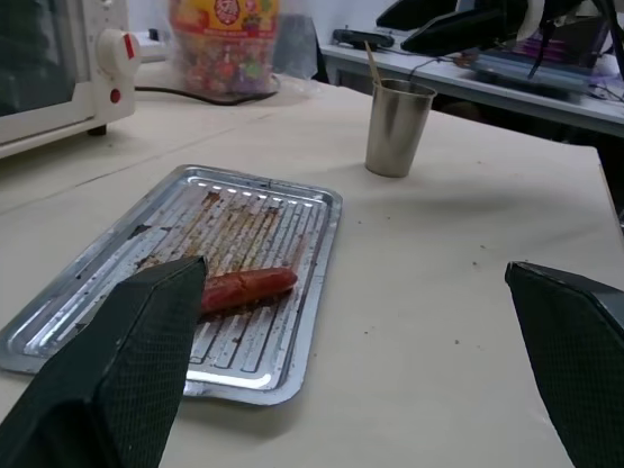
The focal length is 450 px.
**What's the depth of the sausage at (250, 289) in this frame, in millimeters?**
Roughly 241 millimeters

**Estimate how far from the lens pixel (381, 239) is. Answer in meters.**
Roughly 0.339 meters

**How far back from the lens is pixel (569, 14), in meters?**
Roughly 0.347 meters

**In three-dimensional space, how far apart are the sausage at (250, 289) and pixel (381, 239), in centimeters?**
Roughly 13.3 centimeters

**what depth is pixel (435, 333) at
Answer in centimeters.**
Roughly 25.0 centimeters

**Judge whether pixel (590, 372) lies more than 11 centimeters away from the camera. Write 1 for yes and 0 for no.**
0

